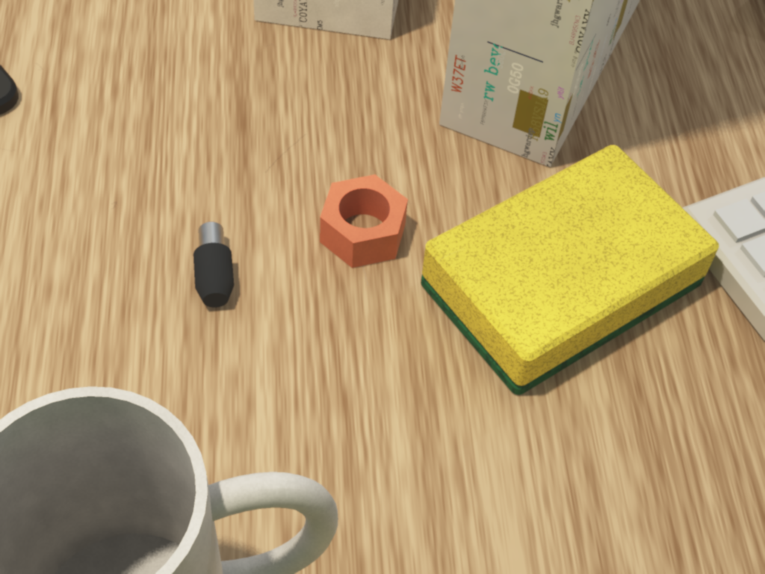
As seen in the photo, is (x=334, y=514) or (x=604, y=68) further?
(x=604, y=68)

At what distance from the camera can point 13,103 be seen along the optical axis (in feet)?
1.670

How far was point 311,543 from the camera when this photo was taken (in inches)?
13.91

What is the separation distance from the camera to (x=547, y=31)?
45.1 cm

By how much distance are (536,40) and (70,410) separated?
23.9 centimetres

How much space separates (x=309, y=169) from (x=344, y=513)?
0.528 ft

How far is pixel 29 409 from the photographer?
316 mm

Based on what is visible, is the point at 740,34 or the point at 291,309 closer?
the point at 291,309

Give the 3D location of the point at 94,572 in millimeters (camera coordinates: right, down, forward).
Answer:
(-97, 96, 387)

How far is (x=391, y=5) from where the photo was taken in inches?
20.93

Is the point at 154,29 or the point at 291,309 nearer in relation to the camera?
the point at 291,309

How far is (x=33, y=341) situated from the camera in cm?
44.3

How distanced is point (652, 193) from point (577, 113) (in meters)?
0.070

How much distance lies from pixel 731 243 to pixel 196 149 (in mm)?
229

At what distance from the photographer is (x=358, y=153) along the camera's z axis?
0.507 meters

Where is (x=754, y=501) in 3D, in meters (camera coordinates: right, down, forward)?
(0.135, 0.078, 0.419)

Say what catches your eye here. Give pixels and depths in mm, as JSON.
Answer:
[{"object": "plug", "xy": [213, 266], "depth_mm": 449}, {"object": "sponge", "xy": [565, 267], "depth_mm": 442}]

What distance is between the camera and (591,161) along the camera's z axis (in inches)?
18.64
